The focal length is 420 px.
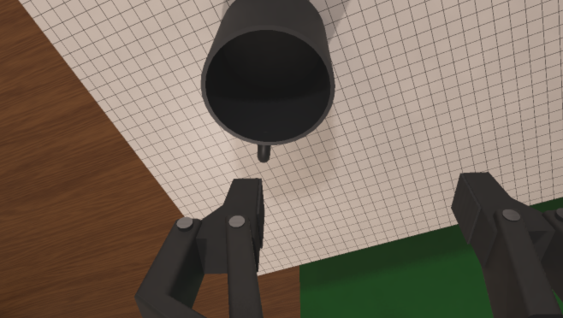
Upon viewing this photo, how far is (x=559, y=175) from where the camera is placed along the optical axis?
414mm

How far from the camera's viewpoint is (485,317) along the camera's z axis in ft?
2.060

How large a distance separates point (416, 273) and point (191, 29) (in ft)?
1.919

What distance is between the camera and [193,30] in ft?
1.087

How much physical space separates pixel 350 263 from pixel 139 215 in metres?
0.955

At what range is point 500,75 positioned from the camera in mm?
350

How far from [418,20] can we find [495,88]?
9.7 centimetres

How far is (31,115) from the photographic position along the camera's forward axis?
126.2 centimetres

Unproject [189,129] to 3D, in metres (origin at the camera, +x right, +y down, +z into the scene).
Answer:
(-0.086, -0.028, 0.389)

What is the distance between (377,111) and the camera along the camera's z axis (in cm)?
37.4

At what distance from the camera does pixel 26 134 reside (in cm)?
130.4

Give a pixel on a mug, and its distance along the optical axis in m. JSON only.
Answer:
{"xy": [269, 69], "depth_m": 0.346}

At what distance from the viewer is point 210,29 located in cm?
33.1

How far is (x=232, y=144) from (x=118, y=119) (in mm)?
106

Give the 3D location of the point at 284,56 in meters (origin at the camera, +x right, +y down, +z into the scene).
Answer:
(0.002, -0.084, 0.339)
